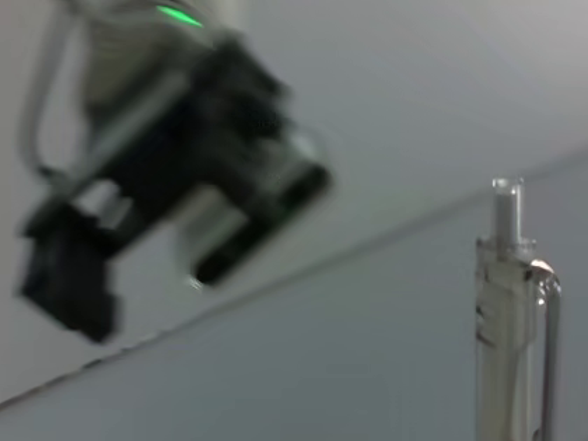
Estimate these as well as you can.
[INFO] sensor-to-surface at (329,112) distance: 89cm
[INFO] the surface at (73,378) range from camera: 89cm
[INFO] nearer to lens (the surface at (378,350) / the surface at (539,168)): the surface at (378,350)
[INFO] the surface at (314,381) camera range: 80cm
